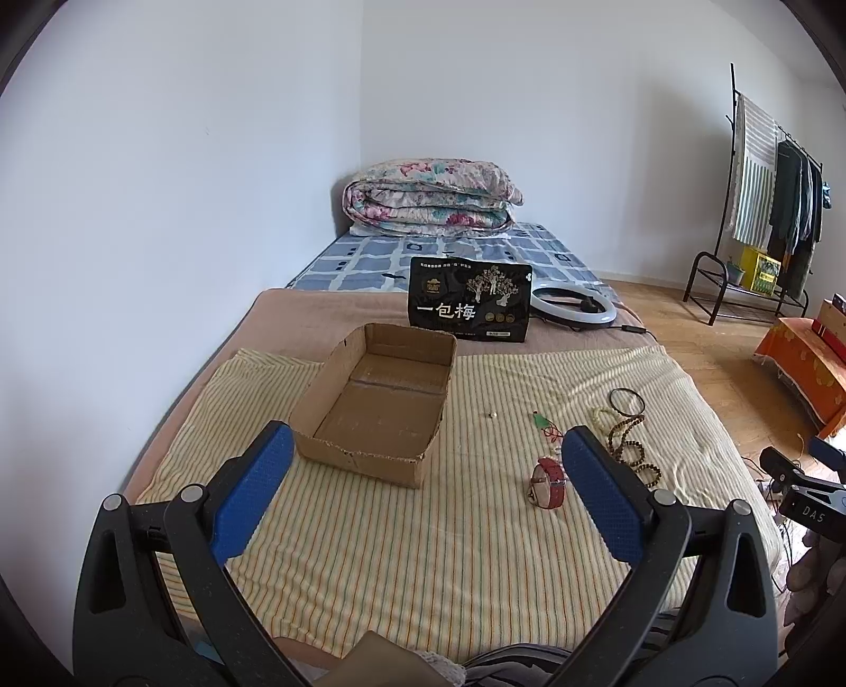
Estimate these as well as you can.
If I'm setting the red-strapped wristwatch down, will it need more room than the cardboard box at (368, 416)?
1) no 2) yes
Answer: 1
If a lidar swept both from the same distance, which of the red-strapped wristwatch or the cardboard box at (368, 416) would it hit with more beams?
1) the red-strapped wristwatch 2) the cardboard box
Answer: 2
